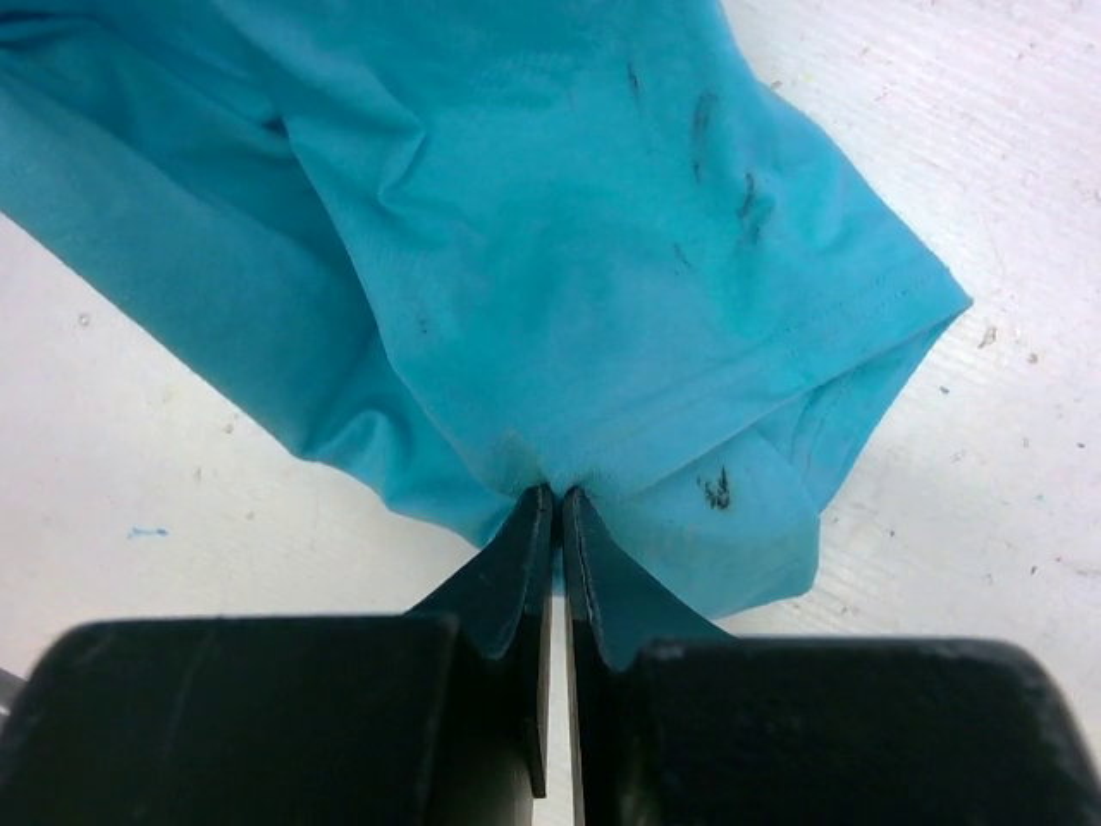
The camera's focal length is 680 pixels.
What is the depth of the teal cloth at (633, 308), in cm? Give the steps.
Real size ≈ 23.2 cm
Edge pixels: (119, 308), (965, 308)
Size in the image = 965 - 119 = 846 px
Depth = focal length · real size / size in the image = 680 · 23.2 / 846 = 18.6 cm
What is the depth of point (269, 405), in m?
0.19
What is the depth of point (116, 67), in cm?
18.3
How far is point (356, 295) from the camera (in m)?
0.20
